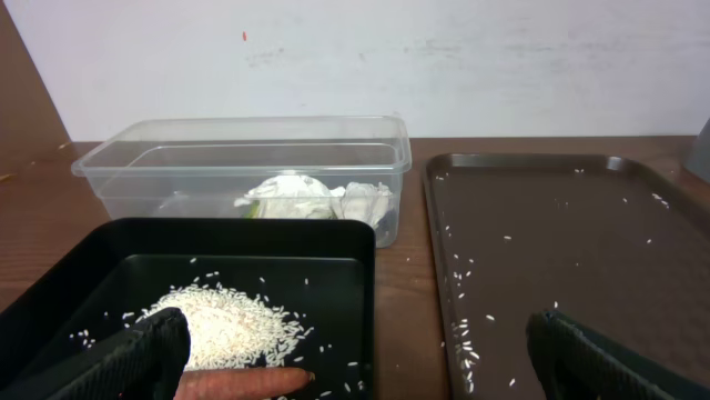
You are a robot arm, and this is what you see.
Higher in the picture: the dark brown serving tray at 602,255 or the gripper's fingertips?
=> the dark brown serving tray at 602,255
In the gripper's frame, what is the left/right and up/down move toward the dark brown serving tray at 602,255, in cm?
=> right: 24cm and down: 13cm
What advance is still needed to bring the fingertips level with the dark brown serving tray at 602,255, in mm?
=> about 221mm
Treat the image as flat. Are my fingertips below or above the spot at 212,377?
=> above
